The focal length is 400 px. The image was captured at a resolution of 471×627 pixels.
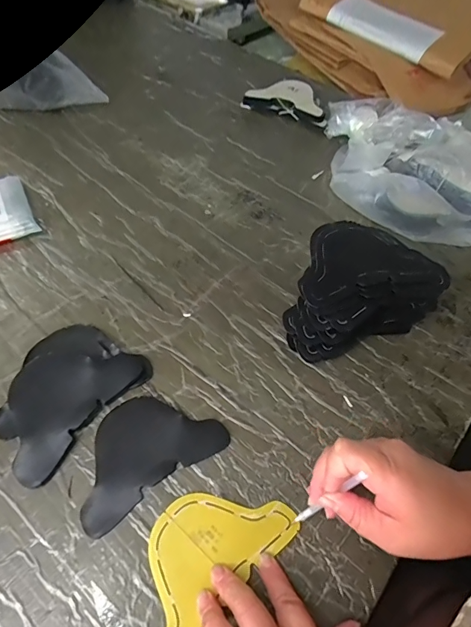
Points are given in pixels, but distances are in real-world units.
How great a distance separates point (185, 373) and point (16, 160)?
0.432m

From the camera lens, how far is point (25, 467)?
350 mm

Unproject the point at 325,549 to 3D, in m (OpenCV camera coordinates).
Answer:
(0.075, 0.195, 0.327)

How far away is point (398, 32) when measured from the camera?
28.81 inches

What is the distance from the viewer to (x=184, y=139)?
626mm

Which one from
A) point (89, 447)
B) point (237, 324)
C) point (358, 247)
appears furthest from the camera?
point (237, 324)

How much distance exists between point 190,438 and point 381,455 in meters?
0.180

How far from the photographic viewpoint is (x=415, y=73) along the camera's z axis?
0.729 m

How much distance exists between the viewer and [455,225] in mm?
524

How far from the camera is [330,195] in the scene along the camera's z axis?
22.42 inches

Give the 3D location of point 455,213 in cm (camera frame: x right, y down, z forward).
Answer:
(28.3, -12.9, 50.9)

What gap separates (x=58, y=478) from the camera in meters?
0.352

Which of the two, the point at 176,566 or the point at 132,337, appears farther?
the point at 132,337

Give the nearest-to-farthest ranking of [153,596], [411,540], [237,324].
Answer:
[411,540] → [153,596] → [237,324]

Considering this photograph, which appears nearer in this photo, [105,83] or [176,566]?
[176,566]

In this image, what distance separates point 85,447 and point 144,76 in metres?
0.663

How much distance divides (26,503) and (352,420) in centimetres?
30.4

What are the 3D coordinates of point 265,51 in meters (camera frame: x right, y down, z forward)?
(0.066, -0.582, 0.878)

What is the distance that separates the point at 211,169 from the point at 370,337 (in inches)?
13.43

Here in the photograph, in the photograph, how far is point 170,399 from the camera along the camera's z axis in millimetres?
398

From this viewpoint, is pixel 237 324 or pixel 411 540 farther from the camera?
pixel 237 324

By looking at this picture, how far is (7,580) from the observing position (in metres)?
0.309

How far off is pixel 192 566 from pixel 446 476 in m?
0.206
